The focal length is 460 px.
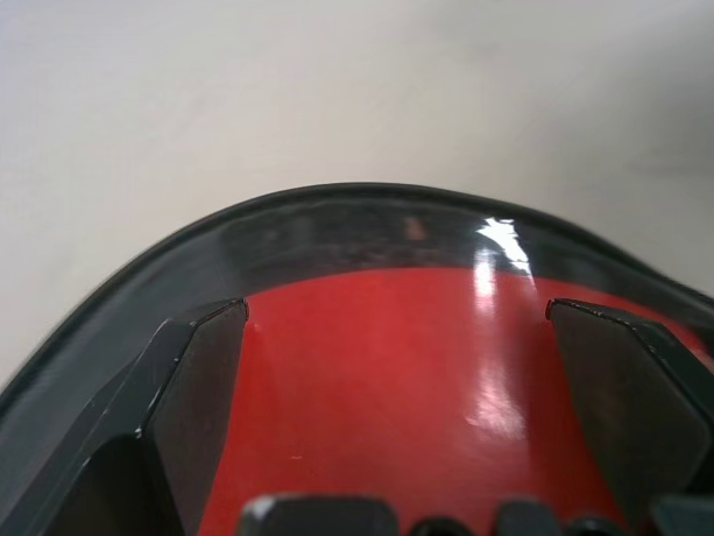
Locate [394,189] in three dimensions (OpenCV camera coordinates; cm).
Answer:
(1.1, -2.3, 13.3)

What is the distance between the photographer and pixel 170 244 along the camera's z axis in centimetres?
13.1

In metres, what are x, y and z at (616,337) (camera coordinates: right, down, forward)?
(0.044, 0.012, 0.077)

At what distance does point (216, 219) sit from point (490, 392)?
0.088m

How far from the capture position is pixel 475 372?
103mm

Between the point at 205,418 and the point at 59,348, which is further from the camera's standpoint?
the point at 59,348

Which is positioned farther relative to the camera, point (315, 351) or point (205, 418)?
point (315, 351)

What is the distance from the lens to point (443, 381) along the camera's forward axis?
0.102 metres

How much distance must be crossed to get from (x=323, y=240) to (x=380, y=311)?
0.027 metres

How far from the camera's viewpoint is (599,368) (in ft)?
0.268

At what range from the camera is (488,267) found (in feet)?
0.381

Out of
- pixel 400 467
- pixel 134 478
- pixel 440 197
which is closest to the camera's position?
pixel 134 478

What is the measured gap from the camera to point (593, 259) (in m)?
0.115

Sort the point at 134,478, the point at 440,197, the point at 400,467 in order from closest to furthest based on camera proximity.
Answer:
the point at 134,478 → the point at 400,467 → the point at 440,197

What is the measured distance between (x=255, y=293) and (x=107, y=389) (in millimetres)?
56

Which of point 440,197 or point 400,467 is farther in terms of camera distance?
point 440,197

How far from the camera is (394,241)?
0.406 feet

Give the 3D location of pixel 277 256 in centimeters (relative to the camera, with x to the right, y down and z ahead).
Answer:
(-2.1, -0.3, 12.4)

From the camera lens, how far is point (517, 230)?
12.1cm

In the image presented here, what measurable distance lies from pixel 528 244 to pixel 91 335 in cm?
11.5

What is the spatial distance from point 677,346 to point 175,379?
7.7 centimetres

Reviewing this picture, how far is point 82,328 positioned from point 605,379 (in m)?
0.122

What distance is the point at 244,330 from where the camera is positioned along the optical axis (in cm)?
10.2
